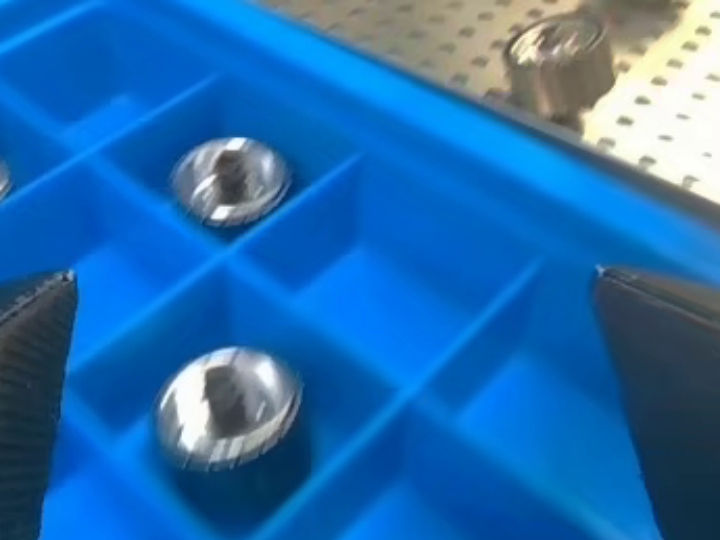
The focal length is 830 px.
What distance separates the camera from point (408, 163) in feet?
0.68

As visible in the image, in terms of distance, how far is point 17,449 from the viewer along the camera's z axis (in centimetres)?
7.9

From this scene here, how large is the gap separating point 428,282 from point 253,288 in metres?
0.06

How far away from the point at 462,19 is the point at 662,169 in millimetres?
108

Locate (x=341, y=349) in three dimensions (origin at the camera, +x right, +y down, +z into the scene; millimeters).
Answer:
(-4, 17, 177)

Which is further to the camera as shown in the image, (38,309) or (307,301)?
(307,301)

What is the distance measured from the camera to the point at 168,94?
10.01 inches

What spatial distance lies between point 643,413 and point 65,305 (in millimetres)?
67

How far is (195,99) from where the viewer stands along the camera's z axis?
0.762ft

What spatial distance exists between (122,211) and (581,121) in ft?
0.56

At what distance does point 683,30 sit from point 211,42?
8.09 inches

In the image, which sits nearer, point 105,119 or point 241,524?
point 241,524

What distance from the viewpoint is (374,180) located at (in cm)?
21.8

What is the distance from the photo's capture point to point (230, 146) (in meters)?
0.23

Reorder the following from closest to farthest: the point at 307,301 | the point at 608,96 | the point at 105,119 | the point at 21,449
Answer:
1. the point at 21,449
2. the point at 307,301
3. the point at 105,119
4. the point at 608,96

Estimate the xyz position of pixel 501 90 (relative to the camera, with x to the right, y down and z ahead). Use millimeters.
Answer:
(52, -67, 312)

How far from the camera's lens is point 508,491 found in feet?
0.54

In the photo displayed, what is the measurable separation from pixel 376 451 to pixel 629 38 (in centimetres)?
23.5

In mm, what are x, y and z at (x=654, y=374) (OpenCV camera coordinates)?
(31, 11, 92)

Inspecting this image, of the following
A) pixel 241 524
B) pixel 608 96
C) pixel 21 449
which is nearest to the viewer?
pixel 21 449

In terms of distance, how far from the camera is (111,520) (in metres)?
0.18

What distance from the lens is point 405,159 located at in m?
0.21
